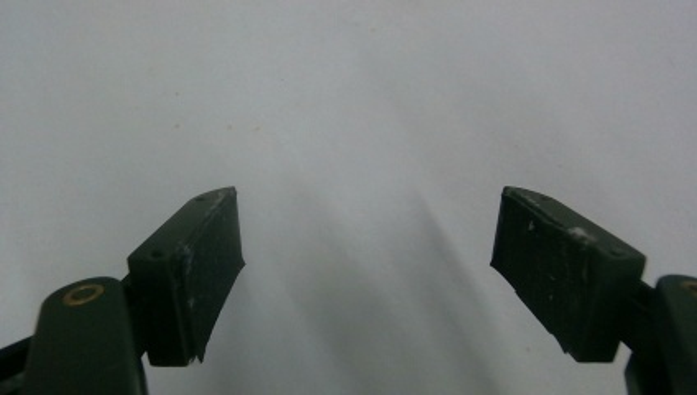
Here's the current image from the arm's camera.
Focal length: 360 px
Let me know the depth of the spot at pixel (558, 231).
0.077 m
distance camera the spot at pixel (125, 94)
0.136 m
What's the camera's distance to the spot at pixel (523, 35)?
0.155 m
What's the depth of the spot at pixel (263, 117) in this frame?
0.137 m
Check whether the spot at pixel (55, 280) lies at a greater depth than the spot at pixel (209, 69).
Nope
What's the length of the vector from the spot at pixel (209, 69) to the spot at pixel (125, 94)?
0.033 m
